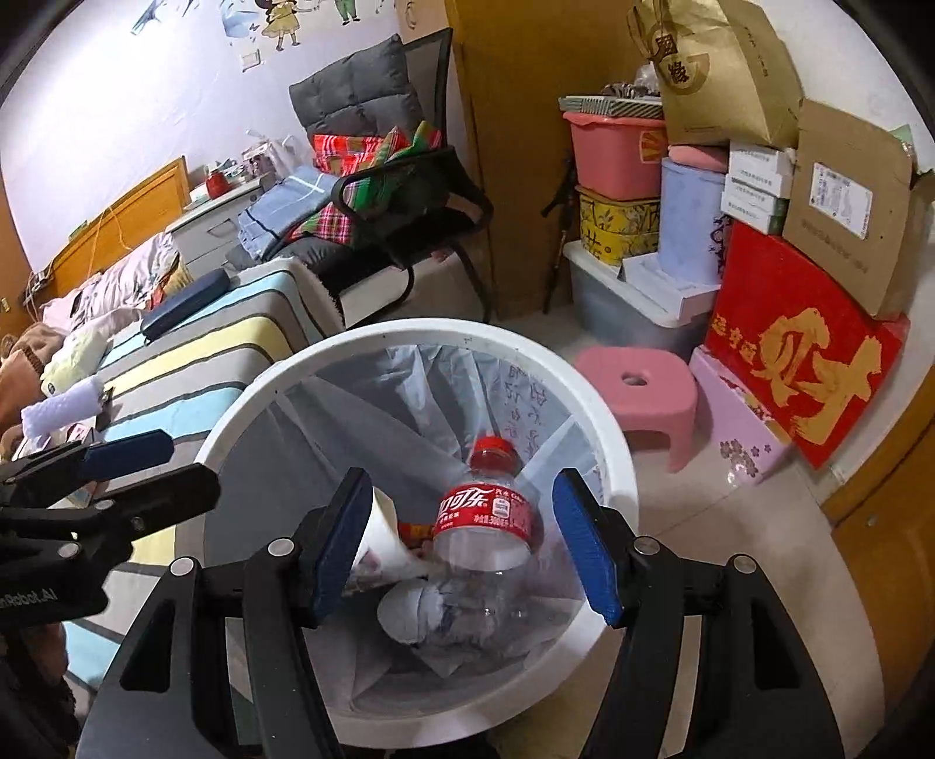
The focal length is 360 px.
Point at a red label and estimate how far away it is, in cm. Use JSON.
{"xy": [498, 507], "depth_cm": 19.4}
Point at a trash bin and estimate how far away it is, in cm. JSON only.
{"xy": [394, 399], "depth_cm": 26.5}
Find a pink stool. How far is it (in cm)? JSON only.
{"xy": [647, 386], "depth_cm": 60.8}
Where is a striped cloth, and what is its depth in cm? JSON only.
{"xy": [176, 383], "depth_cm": 25.7}
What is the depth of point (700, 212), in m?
0.518
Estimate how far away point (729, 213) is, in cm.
45.3
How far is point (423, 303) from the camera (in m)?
1.203
